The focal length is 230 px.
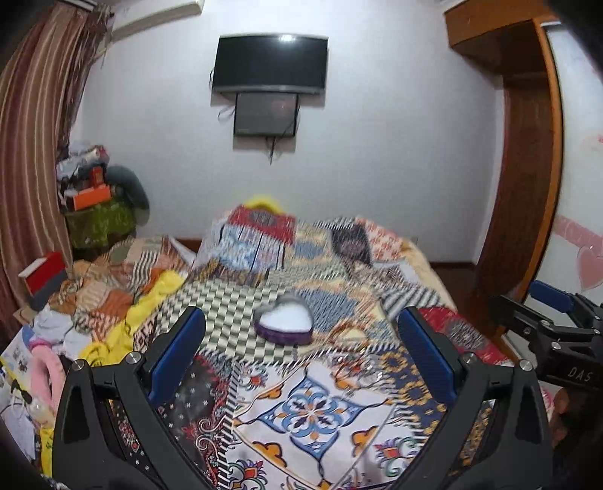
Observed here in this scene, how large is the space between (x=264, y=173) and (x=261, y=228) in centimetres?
81.8

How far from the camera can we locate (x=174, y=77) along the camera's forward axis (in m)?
1.134

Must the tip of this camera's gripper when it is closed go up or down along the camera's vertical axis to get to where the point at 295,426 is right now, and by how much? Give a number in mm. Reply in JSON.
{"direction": "down", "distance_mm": 151}

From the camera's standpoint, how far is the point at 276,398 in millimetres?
230

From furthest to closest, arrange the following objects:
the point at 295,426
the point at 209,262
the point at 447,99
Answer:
the point at 447,99 > the point at 209,262 > the point at 295,426

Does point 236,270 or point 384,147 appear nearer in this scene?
point 236,270

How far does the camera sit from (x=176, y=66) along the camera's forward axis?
1101mm

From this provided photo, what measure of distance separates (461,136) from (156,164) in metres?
2.391

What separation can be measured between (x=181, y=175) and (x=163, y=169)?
160 mm

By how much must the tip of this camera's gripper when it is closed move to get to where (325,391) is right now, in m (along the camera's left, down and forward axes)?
(-0.028, 0.141, 0.103)

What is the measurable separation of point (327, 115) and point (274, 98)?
364 millimetres

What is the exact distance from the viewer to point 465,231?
178.9 centimetres

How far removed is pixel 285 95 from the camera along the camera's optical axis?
1228mm

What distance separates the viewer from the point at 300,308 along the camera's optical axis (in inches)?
15.67

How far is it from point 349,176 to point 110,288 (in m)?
1.518

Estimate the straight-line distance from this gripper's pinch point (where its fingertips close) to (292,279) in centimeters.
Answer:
42.5

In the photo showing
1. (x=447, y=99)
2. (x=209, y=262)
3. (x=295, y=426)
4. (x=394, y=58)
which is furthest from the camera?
(x=447, y=99)

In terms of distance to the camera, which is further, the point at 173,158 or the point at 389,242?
the point at 173,158

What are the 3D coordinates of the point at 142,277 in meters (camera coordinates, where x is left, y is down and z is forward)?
(0.663, 0.145, 0.791)

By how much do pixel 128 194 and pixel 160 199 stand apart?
26.5cm

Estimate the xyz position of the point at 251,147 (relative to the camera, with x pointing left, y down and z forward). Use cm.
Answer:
(33.1, -62.9, 141.1)

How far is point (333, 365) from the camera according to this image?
0.910ft

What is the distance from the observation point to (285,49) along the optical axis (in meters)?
1.100

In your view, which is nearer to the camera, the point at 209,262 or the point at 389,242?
the point at 209,262

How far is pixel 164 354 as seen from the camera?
0.071m

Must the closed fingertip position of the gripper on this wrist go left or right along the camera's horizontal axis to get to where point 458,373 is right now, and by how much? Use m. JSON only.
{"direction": "right", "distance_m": 0.056}

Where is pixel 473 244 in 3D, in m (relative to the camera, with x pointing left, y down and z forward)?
(-1.705, 0.013, 1.856)
